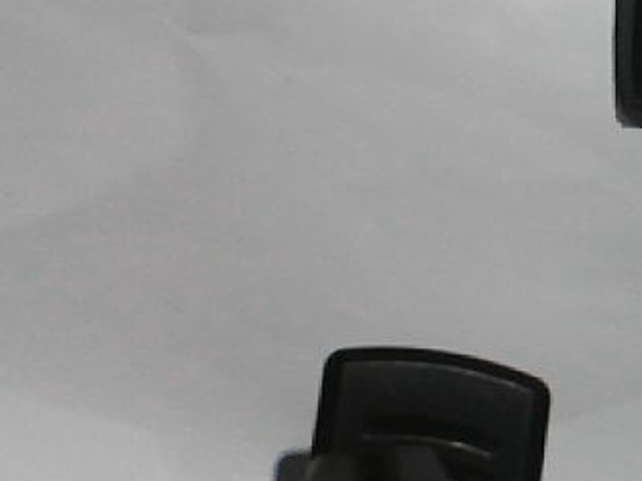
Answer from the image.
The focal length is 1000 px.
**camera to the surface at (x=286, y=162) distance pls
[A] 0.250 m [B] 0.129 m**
A

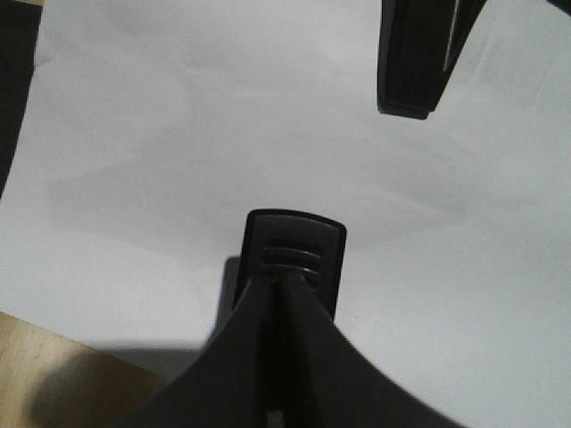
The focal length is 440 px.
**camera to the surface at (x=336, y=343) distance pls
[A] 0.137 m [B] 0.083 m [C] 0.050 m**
B

